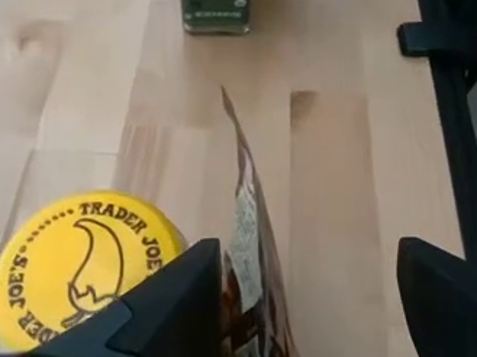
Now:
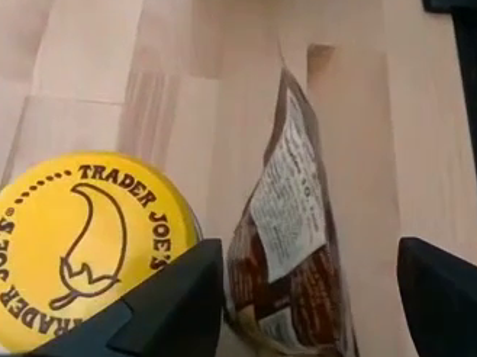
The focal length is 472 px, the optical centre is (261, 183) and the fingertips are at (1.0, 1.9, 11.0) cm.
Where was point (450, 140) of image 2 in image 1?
[430, 175]
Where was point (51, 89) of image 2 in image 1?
[54, 143]
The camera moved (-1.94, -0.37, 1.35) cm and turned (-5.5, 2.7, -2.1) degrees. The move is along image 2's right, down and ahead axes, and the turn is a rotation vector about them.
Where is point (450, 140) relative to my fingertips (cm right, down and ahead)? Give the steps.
In image 1: (430, 175)
Lens distortion: small
With the camera's turn undone = (430, 175) rotated by (5.5, -2.7, 2.1) degrees = (407, 136)
Parallax in x = 407 − 450 = -43 px
Pixels from centre = 407 − 261 = 146 px
Depth = (focal length × move right − pixels from centre × move ahead) / parallax = (472 × (-1.94) − 146 × 1.35) / (-43) = (-915.68 − 197.1) / (-43) = -1112.78 / (-43) = 25.9 cm
Right of the camera = (x − centre x) × depth / focal length = (450 − 261) × 25.9 / 472 = 10.4 cm
Down from the camera = (y − centre y) × depth / focal length = (140 − 183) × 25.9 / 472 = -2.4 cm
Offset = (right, down, depth) − fingertips = (10.4, -2.4, 25.9) − (1.0, 1.9, 11.0) = (9.4, -4.3, 14.9) cm
Between the fingers? no
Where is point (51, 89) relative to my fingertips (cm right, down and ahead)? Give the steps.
In image 1: (54, 143)
Lens distortion: small
With the camera's turn undone = (54, 143) rotated by (5.5, -2.7, 2.1) degrees = (26, 87)
Parallax in x = 26 − 51 = -25 px
Pixels from centre = 26 − 261 = -235 px
Depth = (focal length × move right − pixels from centre × move ahead) / parallax = (472 × (-1.94) − (-235) × 1.35) / (-25) = (-915.68 − (-317.25)) / (-25) = -598.43 / (-25) = 23.9 cm
Right of the camera = (x − centre x) × depth / focal length = (51 − 261) × 23.9 / 472 = -10.6 cm
Down from the camera = (y − centre y) × depth / focal length = (89 − 183) × 23.9 / 472 = -4.8 cm
Offset = (right, down, depth) − fingertips = (-10.6, -4.8, 23.9) − (1.0, 1.9, 11.0) = (-11.6, -6.7, 12.9) cm
Between the fingers? no
